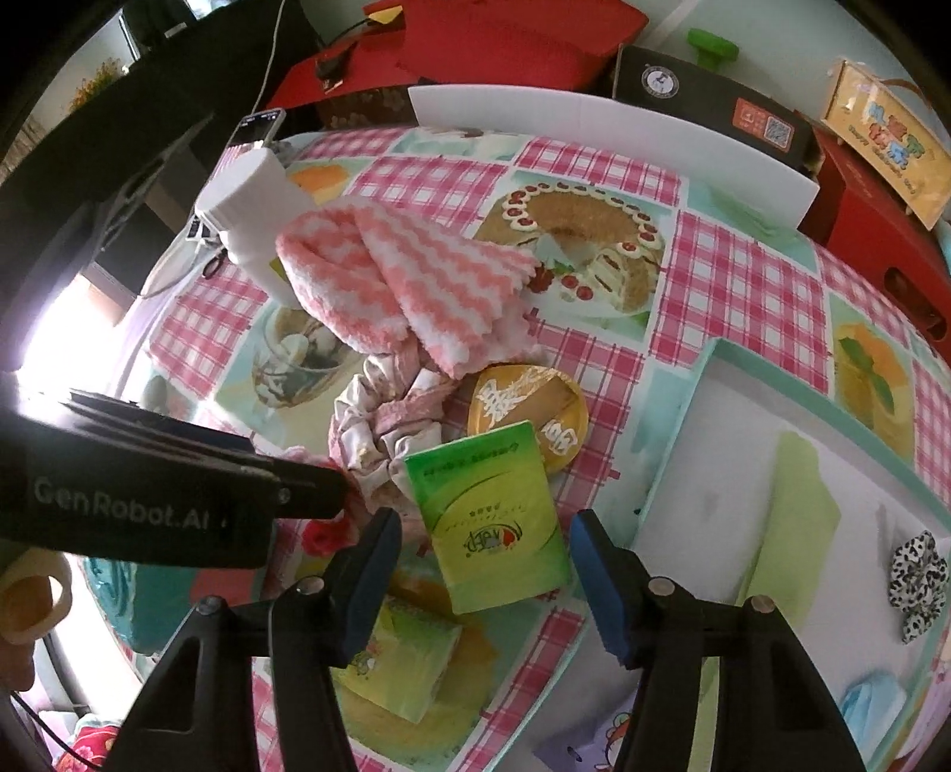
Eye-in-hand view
[INFO] the green tissue pack - width (inches): 1.7
